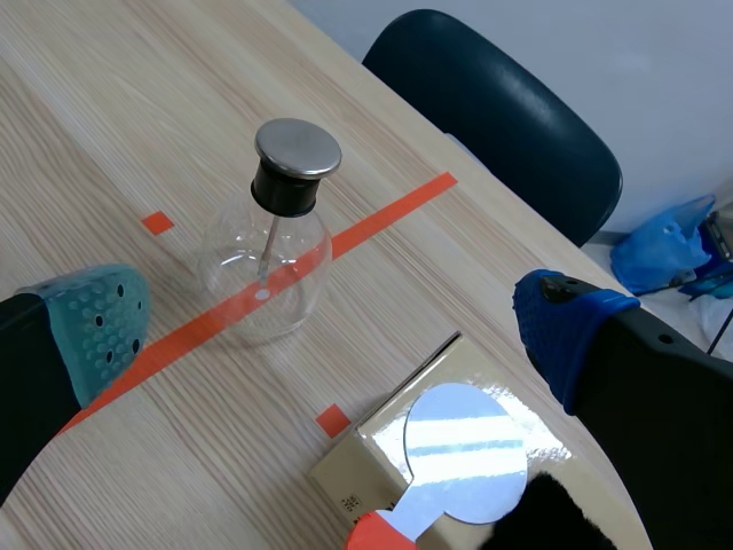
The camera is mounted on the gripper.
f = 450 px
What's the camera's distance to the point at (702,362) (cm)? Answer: 6.5cm
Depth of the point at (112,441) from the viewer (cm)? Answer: 27.4cm
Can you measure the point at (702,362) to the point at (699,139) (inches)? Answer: 69.1in
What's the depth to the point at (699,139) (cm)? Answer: 143.1cm
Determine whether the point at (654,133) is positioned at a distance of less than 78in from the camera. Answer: yes
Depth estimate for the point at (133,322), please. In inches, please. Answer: 4.0in
